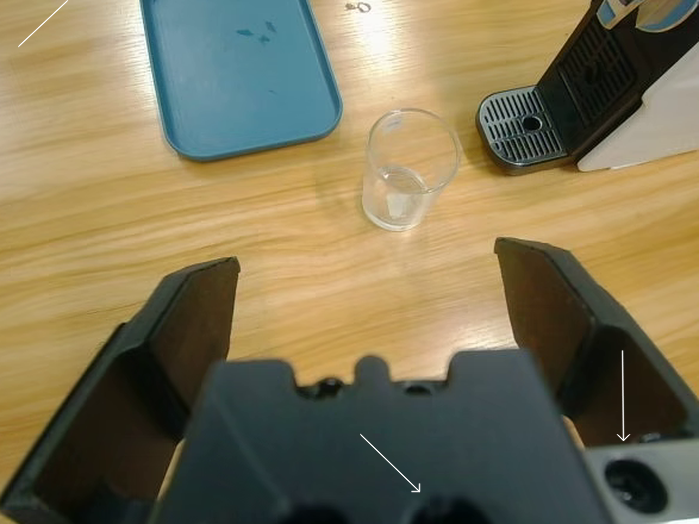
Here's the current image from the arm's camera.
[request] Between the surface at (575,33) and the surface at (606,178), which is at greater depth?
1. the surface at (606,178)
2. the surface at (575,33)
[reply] 1.
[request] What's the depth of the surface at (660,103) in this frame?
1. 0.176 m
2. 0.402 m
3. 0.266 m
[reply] 3.
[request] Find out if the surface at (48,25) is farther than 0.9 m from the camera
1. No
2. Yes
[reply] 1.
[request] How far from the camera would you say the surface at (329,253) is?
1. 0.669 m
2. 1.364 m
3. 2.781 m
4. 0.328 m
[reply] 4.
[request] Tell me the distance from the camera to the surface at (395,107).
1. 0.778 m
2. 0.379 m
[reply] 2.
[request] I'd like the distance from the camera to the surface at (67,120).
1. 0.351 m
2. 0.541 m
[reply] 1.
